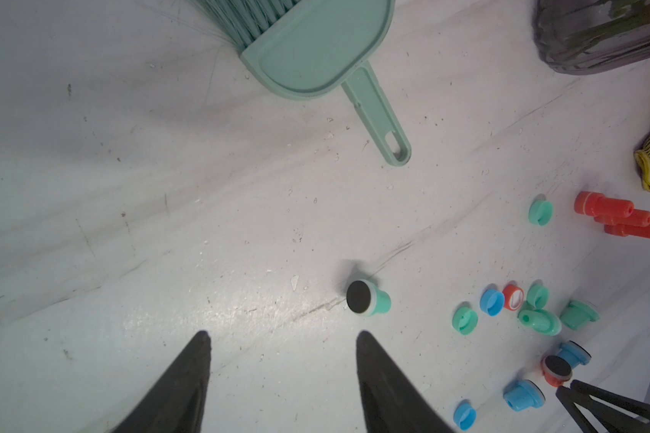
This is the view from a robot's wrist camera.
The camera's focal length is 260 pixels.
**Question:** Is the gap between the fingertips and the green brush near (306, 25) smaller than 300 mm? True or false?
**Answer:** true

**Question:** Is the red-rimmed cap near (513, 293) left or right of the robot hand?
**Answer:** right

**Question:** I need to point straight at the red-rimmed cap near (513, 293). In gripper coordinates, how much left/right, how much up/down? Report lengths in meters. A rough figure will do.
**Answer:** 0.25 right, 0.13 down

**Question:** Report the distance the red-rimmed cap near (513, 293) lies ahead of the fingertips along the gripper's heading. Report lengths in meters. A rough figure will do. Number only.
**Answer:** 0.15

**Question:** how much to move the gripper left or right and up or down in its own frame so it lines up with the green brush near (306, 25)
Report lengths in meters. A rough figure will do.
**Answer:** 0.01 right, 0.11 up

